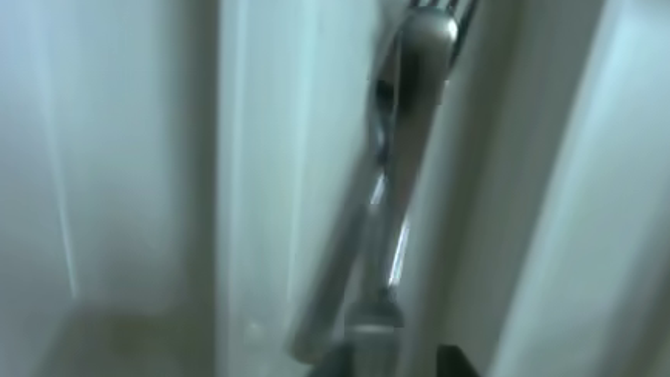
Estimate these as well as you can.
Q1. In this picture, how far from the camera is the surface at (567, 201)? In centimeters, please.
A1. I'd say 19.9 cm.

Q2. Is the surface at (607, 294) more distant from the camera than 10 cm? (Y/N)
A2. Y.

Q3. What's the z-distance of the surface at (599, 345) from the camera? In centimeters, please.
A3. Roughly 22.9 cm from the viewpoint.

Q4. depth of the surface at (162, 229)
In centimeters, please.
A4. That's 22.8 cm.

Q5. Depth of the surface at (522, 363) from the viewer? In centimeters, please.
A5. Around 24.4 cm.

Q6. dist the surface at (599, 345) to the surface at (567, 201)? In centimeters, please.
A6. About 8.3 cm apart.

